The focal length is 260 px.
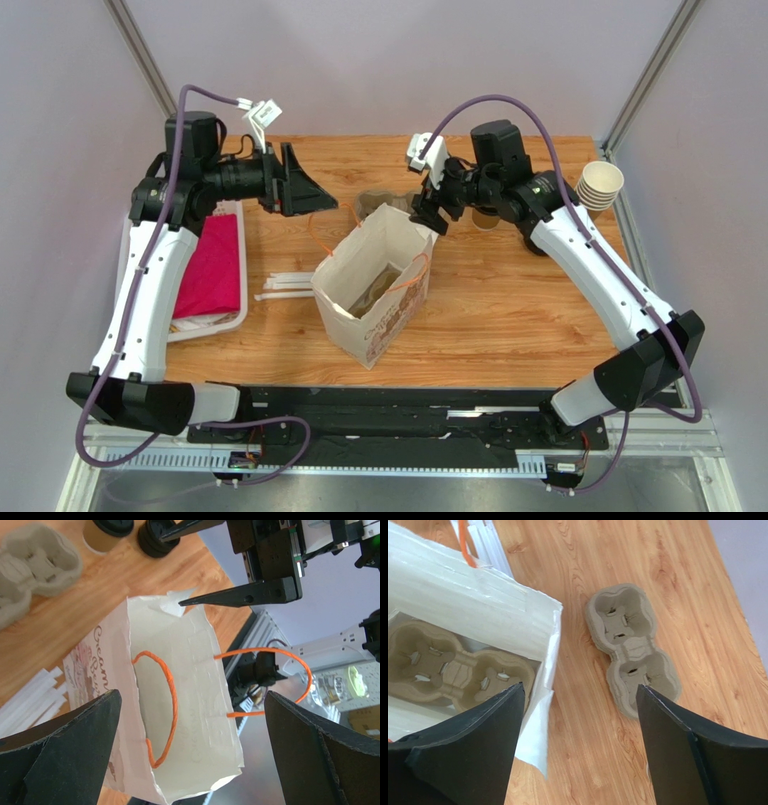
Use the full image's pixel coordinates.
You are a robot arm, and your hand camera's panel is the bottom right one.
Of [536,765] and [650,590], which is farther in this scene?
[650,590]

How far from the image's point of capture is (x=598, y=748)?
0.431 m

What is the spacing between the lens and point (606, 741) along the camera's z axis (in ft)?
1.428

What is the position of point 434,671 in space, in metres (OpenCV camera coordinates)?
(-0.214, 0.014, 0.382)

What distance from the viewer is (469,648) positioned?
40.7cm

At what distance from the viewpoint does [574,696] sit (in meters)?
0.436

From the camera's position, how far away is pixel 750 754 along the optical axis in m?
0.049

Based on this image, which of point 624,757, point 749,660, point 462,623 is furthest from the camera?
point 749,660

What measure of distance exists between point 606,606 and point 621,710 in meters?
0.172

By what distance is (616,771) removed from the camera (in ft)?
1.415

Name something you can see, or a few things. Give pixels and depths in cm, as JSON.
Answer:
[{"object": "cardboard cup carrier", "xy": [450, 668], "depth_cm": 36.9}]

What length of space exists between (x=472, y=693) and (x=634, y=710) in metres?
0.246

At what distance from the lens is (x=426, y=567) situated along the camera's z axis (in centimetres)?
20.0

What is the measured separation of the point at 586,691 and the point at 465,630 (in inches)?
8.37

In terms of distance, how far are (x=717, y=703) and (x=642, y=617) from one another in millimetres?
237

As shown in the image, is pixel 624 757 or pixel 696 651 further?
pixel 696 651

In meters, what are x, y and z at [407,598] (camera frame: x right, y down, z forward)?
(-0.191, -0.072, 0.286)

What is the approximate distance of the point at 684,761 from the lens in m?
0.082
